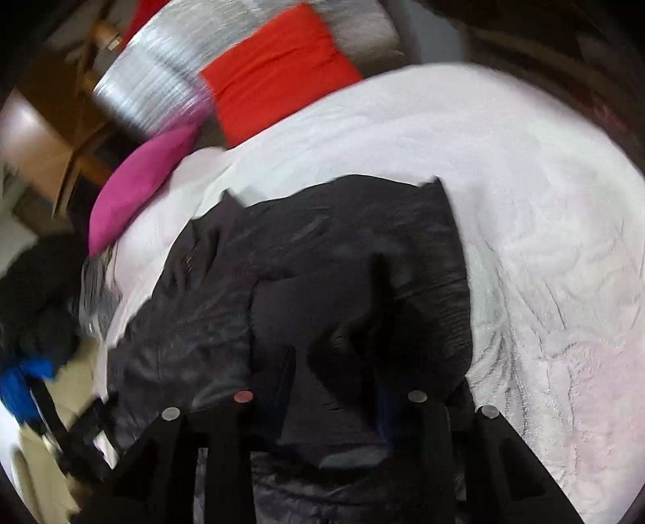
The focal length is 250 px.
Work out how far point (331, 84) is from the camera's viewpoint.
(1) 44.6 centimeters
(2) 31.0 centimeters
1
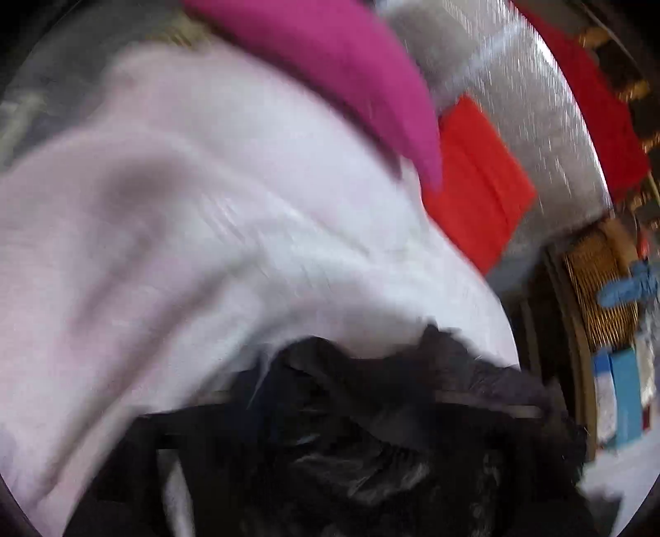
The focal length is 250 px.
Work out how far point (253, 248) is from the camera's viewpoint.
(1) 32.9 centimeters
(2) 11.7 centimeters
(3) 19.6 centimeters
3
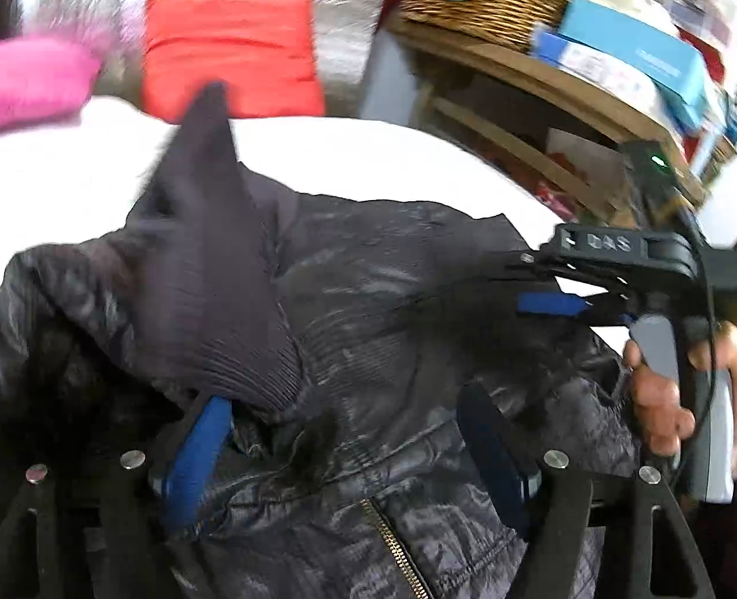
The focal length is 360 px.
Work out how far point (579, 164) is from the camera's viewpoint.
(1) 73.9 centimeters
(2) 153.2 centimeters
1
